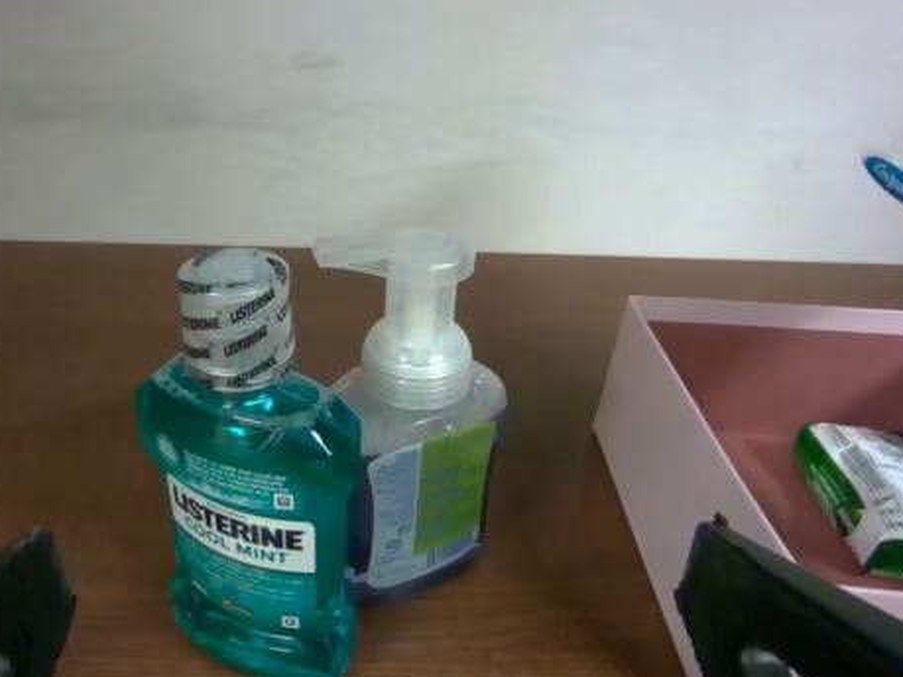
### Suppose the camera faces due south. Is the teal mouthwash bottle located at (250, 431) on the west or east side of the pump soap bottle located at (425, 396)?
A. west
B. east
B

### Told to pick the object farther left in the photo, which should the robot choose: the teal mouthwash bottle located at (250, 431) or the pump soap bottle located at (425, 396)?
A. the teal mouthwash bottle
B. the pump soap bottle
A

### Which border of the frame, left or right, lies nearest the box located at (730, 372)?
A. left
B. right
B

